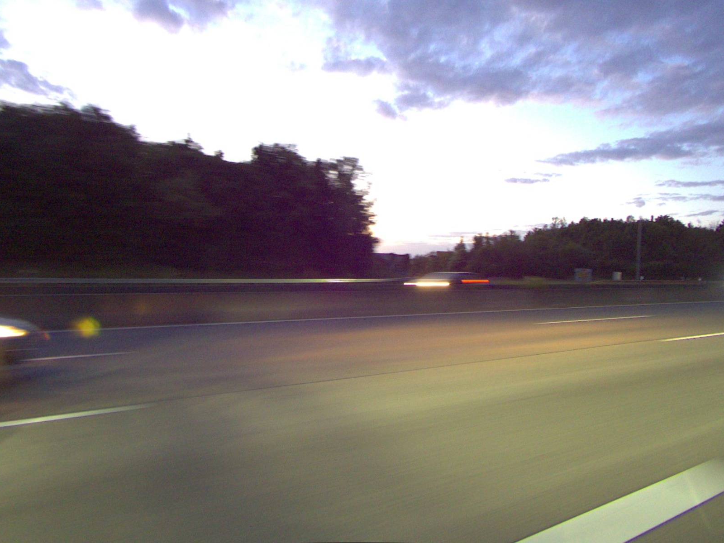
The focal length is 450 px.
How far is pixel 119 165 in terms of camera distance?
33900mm

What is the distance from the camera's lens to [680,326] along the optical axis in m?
13.3

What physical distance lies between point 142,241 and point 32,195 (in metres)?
7.68

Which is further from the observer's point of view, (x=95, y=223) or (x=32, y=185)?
(x=95, y=223)

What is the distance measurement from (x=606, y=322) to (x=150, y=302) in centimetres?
1354

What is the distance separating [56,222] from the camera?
32222 millimetres

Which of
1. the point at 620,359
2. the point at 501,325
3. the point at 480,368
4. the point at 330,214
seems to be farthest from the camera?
the point at 330,214

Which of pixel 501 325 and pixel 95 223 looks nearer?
pixel 501 325

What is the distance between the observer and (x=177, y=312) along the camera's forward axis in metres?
12.3

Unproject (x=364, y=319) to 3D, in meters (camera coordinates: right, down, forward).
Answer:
(0.05, 1.43, 13.63)

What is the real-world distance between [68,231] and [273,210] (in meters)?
16.7

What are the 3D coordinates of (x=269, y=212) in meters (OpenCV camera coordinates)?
(-8.69, -5.33, 41.90)

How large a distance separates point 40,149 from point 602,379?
3727 centimetres

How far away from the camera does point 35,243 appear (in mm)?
31507

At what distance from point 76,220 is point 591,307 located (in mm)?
34237

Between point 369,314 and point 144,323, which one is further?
point 369,314

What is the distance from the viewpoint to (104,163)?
33328 millimetres

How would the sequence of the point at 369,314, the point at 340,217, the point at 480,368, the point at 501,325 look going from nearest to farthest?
the point at 480,368
the point at 501,325
the point at 369,314
the point at 340,217

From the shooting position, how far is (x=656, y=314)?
55.1 feet

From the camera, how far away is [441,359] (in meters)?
7.58

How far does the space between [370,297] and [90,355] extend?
943 cm

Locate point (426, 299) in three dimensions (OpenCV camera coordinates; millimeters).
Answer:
(2402, 1022, 16773)

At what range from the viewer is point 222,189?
40.6 meters
